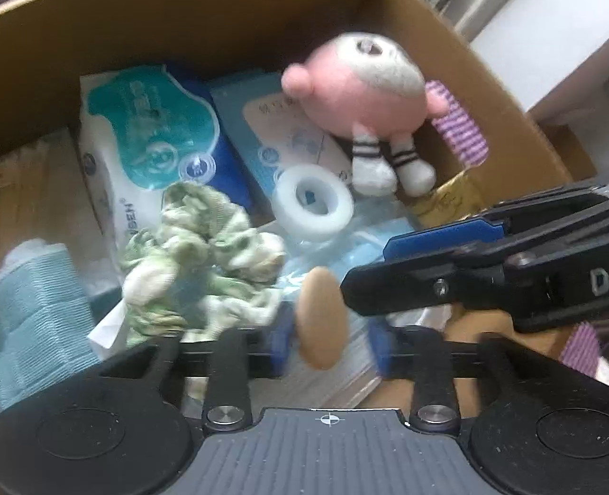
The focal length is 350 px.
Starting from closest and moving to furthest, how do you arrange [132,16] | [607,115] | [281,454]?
[281,454] < [132,16] < [607,115]

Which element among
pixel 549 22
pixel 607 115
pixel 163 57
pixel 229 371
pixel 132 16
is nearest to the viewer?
pixel 229 371

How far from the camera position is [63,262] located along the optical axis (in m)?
0.140

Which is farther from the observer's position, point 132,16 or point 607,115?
point 607,115

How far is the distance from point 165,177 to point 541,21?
957 mm

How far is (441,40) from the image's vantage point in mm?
210

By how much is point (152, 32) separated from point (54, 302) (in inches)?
6.23

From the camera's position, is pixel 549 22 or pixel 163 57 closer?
pixel 163 57

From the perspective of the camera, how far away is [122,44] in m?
0.164

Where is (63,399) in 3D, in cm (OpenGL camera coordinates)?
(-5.2, -3.3, -5.8)

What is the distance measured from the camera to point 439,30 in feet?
0.681

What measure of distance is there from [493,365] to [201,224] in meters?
0.121

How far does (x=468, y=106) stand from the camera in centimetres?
22.2

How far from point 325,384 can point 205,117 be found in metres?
0.159

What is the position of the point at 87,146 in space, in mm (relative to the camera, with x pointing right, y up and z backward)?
(-120, 53, -164)

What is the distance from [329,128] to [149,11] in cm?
13.5

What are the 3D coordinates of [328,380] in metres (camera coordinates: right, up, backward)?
(0.012, -0.070, -0.178)

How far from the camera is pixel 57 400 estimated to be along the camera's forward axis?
0.057 metres

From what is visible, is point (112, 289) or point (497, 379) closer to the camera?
point (497, 379)

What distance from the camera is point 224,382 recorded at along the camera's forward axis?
0.076 metres

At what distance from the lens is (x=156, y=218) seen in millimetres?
160

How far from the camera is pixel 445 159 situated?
25.4cm

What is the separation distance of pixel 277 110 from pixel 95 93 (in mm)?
121
